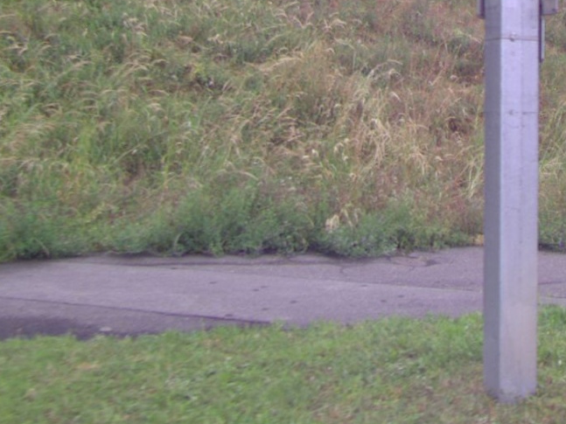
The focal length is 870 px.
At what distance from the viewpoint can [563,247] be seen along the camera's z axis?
25.5 feet

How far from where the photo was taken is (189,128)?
29.5 ft

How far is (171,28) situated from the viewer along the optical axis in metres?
11.4

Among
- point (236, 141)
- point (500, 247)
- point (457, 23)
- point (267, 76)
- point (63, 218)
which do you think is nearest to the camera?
point (63, 218)

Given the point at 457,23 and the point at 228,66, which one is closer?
the point at 228,66

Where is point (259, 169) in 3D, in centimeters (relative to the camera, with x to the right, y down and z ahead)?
(-20, -37, 775)

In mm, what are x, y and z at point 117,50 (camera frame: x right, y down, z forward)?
(-1978, -1888, 10577)

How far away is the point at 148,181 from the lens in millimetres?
8791

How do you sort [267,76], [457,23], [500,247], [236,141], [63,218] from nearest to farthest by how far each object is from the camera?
[63,218], [500,247], [236,141], [267,76], [457,23]

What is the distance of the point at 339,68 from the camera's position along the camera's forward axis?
10.7m

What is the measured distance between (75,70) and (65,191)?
2.67 m

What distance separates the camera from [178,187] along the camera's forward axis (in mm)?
7891

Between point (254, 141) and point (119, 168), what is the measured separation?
1.43m

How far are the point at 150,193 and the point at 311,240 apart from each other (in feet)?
4.86

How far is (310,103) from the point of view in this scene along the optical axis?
390 inches

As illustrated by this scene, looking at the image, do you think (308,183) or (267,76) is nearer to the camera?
(308,183)

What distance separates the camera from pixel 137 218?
7.67 meters

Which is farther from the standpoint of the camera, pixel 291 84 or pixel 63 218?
pixel 291 84

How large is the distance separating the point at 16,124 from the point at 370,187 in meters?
3.58

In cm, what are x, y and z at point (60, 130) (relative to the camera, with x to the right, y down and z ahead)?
(-229, -83, 927)

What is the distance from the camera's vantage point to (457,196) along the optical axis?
334 inches

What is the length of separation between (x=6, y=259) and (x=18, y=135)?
7.41ft

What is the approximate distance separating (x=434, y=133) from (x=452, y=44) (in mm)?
2436
